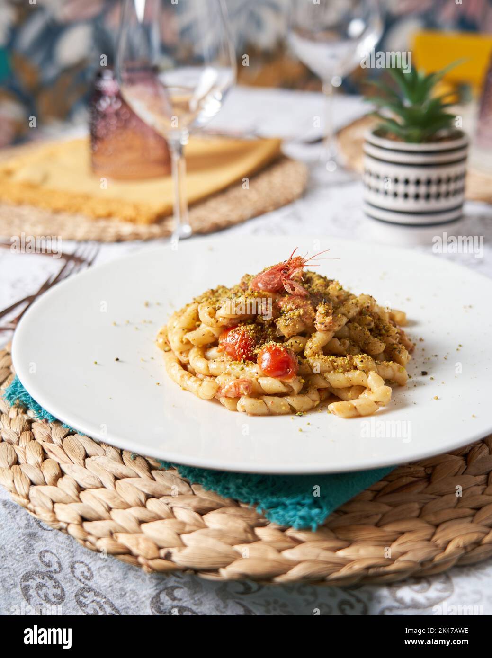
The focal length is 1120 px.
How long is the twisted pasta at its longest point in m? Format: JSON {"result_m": 0.143}
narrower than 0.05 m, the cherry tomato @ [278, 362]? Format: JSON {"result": true}
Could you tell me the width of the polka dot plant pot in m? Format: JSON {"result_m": 0.077}
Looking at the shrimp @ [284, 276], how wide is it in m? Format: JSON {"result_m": 0.020}
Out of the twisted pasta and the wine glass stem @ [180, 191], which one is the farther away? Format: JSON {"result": "wine glass stem"}
